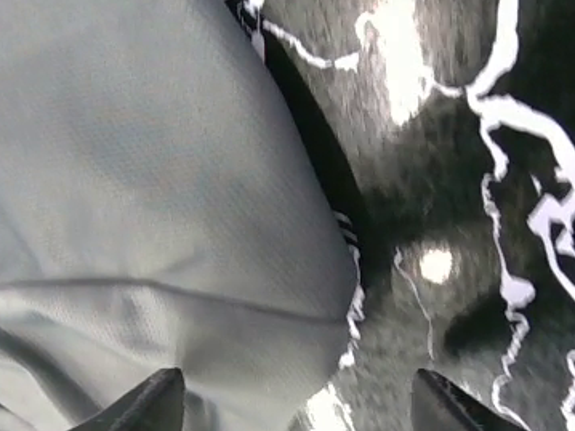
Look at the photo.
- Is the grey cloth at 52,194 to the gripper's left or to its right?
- Left
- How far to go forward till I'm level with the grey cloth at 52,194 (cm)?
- Roughly 4 cm
